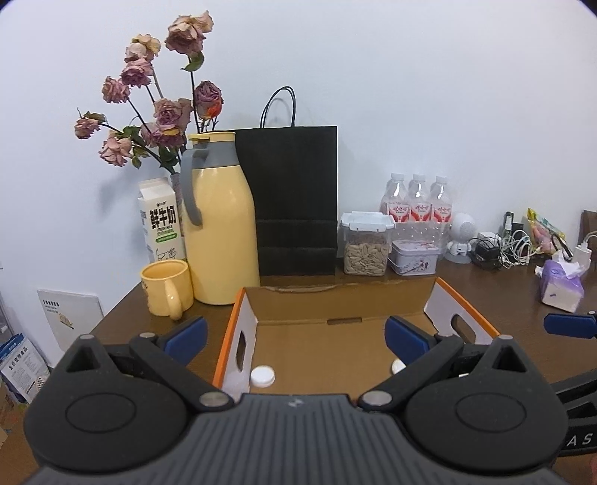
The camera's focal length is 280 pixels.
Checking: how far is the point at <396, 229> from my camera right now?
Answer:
65.8 centimetres.
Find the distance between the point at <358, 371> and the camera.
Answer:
33.5 centimetres.
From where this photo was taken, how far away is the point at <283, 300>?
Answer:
43.0 centimetres.
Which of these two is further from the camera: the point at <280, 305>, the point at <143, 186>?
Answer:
The point at <143, 186>.
